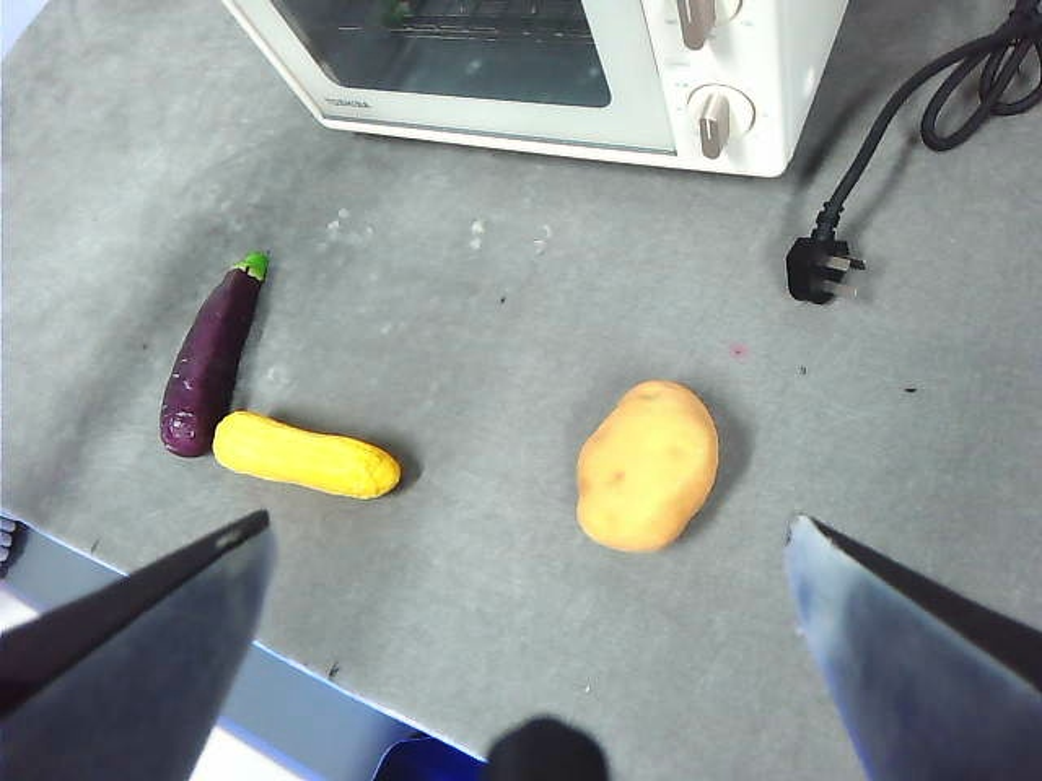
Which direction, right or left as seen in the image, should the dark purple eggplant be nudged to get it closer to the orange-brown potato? right
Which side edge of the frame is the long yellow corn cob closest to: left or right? left
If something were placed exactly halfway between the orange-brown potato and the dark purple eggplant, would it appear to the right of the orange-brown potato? no
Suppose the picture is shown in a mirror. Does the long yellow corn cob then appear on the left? no
